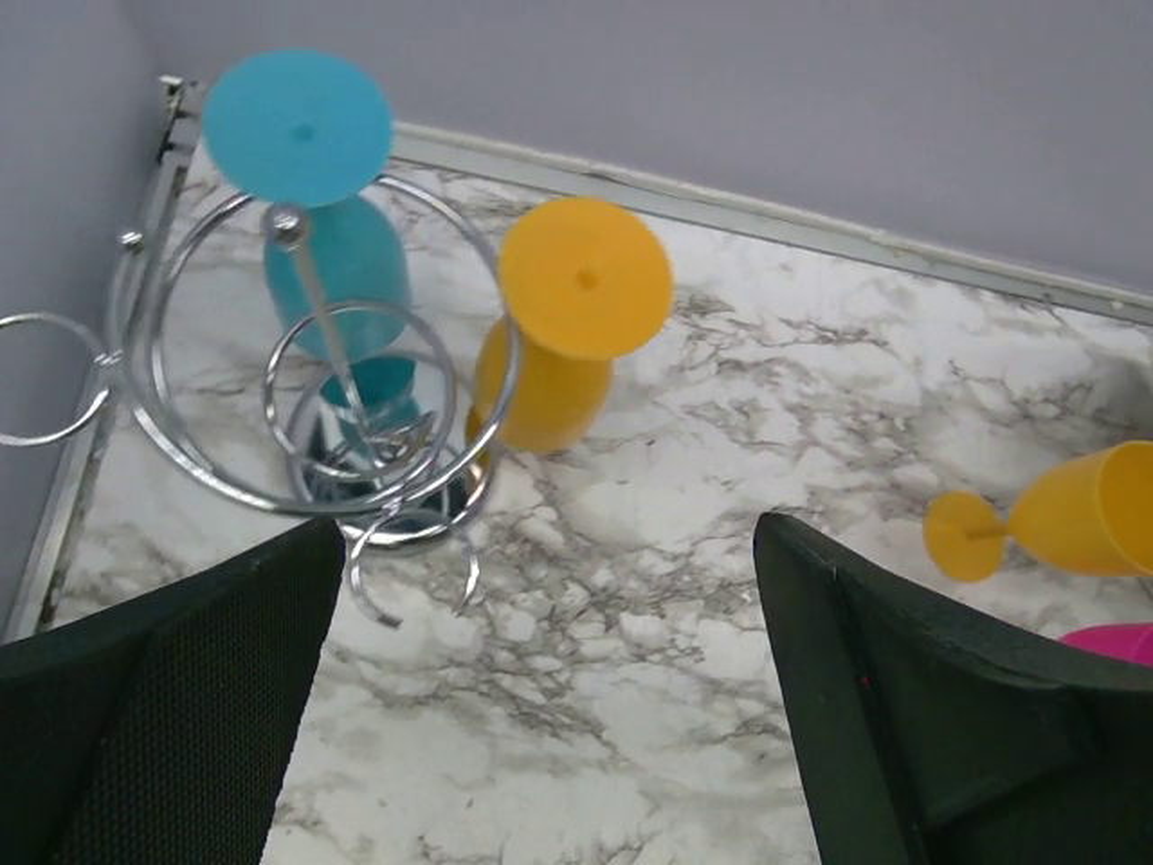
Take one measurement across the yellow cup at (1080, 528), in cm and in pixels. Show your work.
Physical size: about 7.3 cm
Edge pixels: (1080, 458), (1080, 572)
Size in pixels = 572 - 458 = 114 px
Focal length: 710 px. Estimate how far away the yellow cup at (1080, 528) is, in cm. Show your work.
Depth = focal length * physical size / size in pixels = 710 * 7.3 / 114 = 45.5 cm
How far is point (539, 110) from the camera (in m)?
0.55
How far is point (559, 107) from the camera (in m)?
0.55
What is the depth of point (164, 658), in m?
0.08
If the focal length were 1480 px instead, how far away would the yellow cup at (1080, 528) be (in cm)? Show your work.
Depth = focal length * physical size / size in pixels = 1480 * 7.3 / 114 = 94.8 cm
